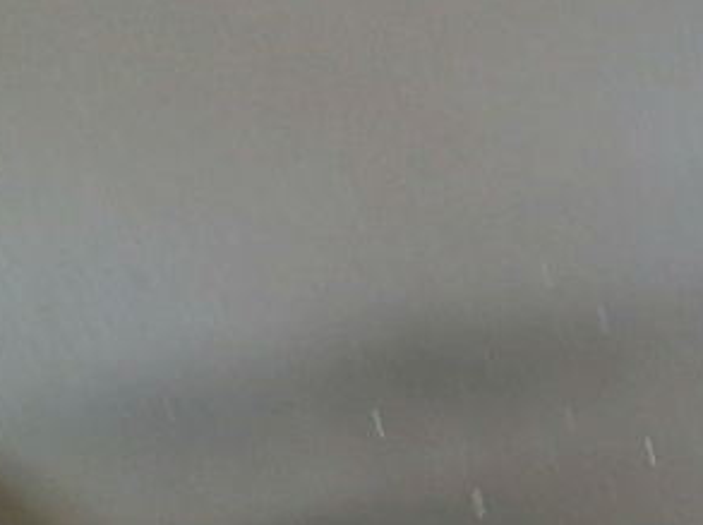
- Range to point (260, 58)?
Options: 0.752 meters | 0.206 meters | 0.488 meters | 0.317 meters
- 0.317 meters
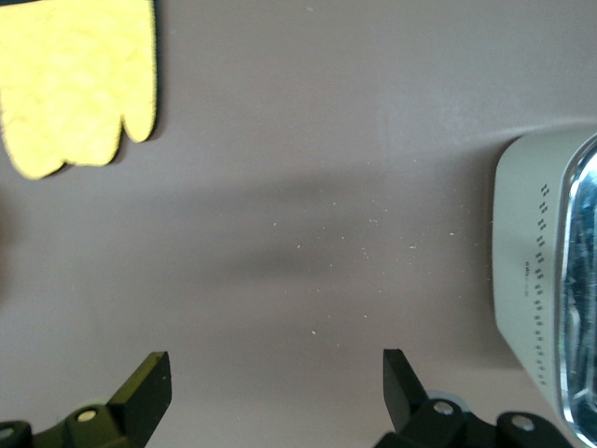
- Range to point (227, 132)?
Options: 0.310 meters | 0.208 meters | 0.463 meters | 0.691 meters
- 0.463 meters
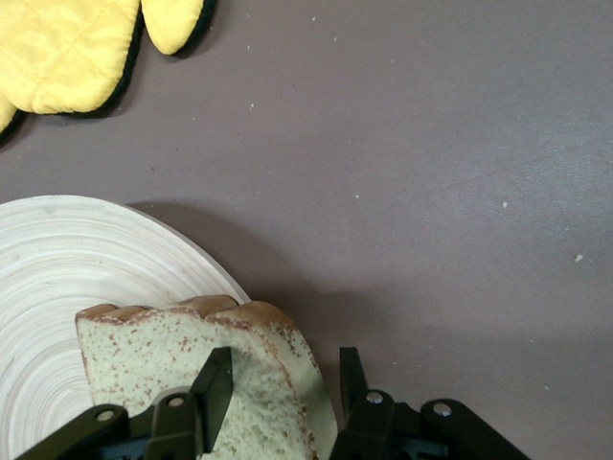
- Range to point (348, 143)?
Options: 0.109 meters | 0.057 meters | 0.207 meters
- 0.207 meters
